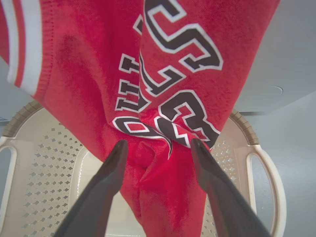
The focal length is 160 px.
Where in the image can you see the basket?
(242, 123)

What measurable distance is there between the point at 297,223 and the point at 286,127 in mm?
198

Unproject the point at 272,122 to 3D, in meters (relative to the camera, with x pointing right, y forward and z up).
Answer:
(0.248, 0.344, -0.009)

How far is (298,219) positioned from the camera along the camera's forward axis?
0.991ft

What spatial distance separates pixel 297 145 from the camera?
0.343 metres

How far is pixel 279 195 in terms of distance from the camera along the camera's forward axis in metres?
0.133

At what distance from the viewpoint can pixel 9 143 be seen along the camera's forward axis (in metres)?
0.161

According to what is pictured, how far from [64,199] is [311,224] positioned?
472 mm

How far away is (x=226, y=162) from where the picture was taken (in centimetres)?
19.1

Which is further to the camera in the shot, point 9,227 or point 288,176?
point 288,176

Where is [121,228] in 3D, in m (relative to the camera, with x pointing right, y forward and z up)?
(-0.053, 0.224, -0.161)

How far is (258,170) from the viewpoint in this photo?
30.9 centimetres

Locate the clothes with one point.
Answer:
[158, 184]

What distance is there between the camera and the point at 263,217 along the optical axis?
28.7cm

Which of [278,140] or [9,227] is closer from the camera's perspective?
[9,227]

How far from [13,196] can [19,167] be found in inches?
1.21

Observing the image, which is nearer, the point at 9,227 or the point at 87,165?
the point at 9,227

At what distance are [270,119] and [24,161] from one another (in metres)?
0.433

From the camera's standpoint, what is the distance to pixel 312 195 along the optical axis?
1.056ft
